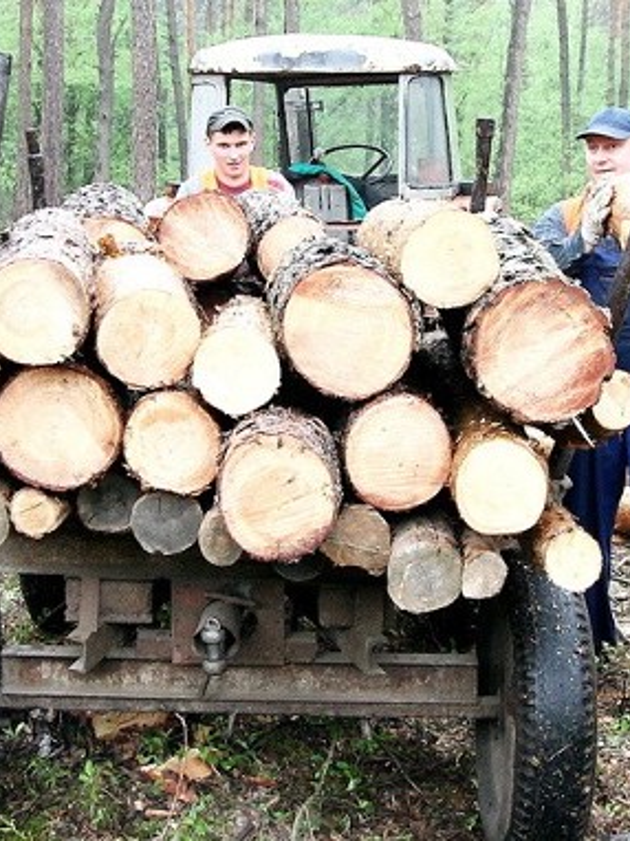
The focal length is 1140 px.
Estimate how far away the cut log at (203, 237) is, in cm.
354.3
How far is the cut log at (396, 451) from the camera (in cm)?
289.6
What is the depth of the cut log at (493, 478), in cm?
284.6
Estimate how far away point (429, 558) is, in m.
2.916
